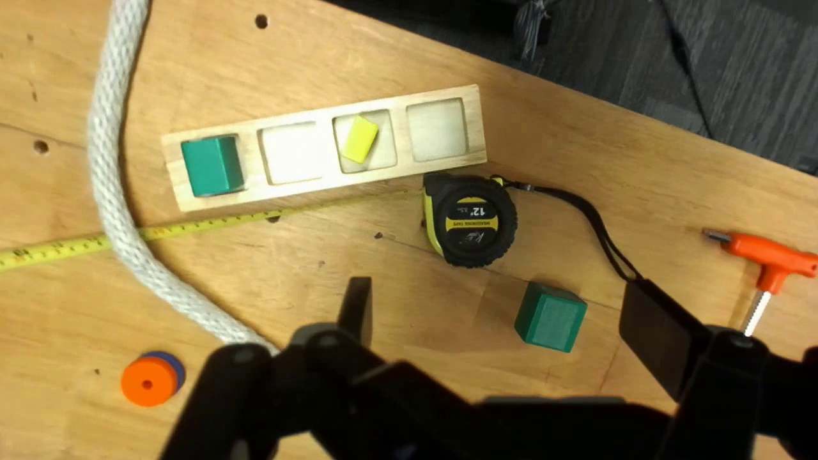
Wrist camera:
Lengthwise, the wooden tray comes in at around twenty-one centimetres.
In reality, the green cube is four centimetres wide.
Measured across, the wooden tray comes to five centimetres.
The distance separating the green cube near x=551, y=318 and the tape measure near x=471, y=220 is roughly nine centimetres.
